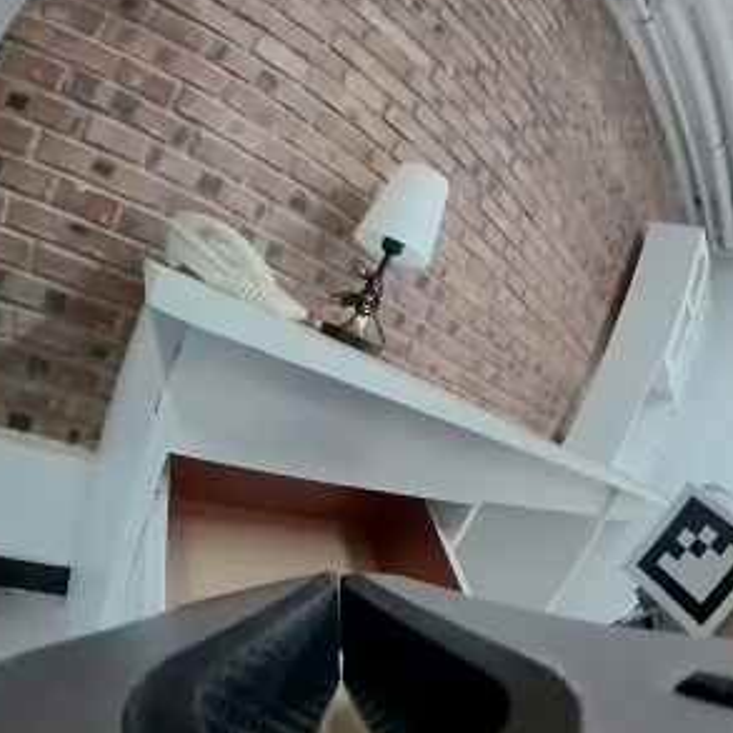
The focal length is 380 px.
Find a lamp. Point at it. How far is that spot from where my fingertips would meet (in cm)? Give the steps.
Where the fingertips would meet: pixel (353, 571), depth ≈ 11.0 cm
Lamp: pixel (401, 228), depth ≈ 64.6 cm
Ahead = object depth - fingertip depth = 64.6 - 11.0 = 53.6 cm
Right of the fingertips ≈ 12.7 cm
Down from the fingertips ≈ -36.1 cm
Straight-line distance = √(ahead² + right² + down²) = √(53.6² + 12.7² + (-36.1)²) = 65.9 cm
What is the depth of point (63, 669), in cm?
5.5
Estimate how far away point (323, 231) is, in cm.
74.7
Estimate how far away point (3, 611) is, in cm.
58.8
